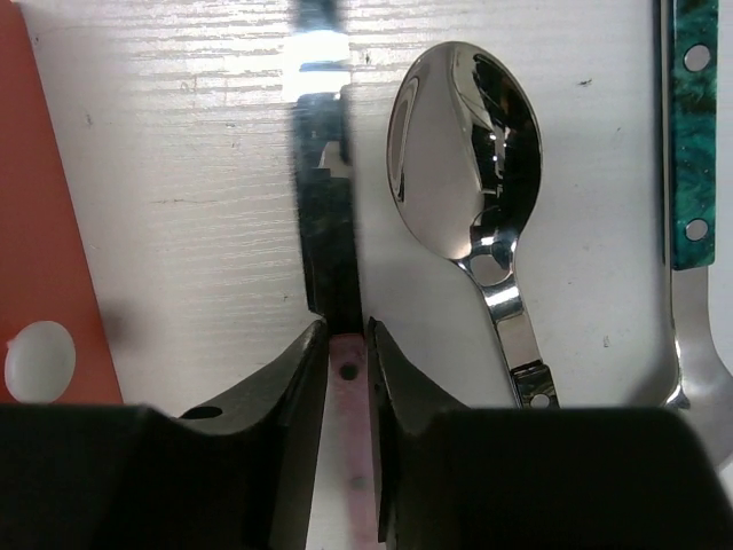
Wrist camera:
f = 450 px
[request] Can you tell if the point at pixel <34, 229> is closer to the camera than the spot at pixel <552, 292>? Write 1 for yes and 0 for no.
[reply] 1
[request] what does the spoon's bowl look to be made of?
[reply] shiny polished metal
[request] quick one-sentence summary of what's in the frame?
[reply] A black gripper holds a knife with a pink handle over a white surface, with a spoon and a teal-handled utensil to the right and a red-orange object at the left edge.
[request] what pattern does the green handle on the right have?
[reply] marbled, pearly swirls
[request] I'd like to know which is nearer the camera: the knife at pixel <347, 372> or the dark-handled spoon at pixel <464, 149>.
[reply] the dark-handled spoon
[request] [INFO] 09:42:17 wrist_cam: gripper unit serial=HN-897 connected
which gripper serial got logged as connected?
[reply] HN-897
